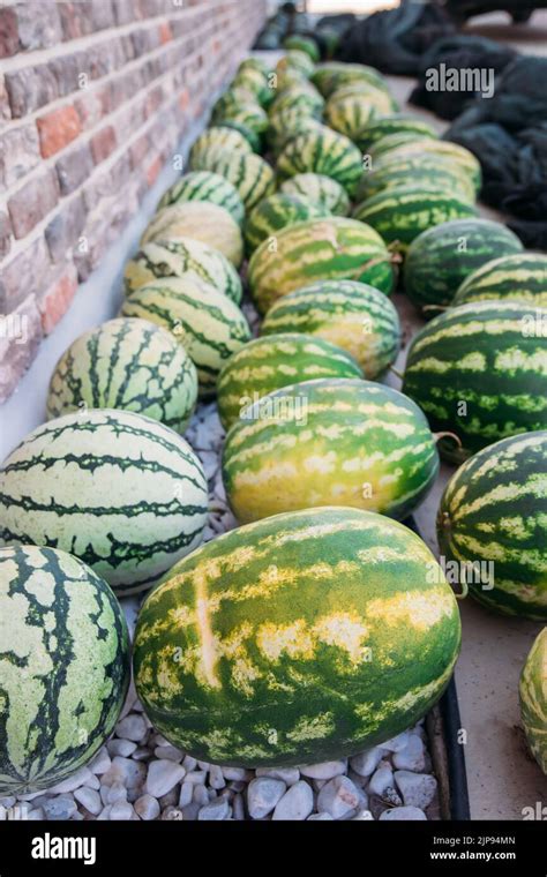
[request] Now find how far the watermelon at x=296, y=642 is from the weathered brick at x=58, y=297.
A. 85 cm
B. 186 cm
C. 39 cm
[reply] A. 85 cm
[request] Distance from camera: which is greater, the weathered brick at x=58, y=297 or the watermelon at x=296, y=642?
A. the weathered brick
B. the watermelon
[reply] A. the weathered brick
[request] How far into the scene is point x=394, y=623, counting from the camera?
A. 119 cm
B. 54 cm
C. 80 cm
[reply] A. 119 cm
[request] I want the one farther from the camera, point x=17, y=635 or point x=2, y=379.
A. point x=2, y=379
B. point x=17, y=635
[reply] A. point x=2, y=379
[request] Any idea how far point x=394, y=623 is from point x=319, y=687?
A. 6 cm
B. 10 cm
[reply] B. 10 cm
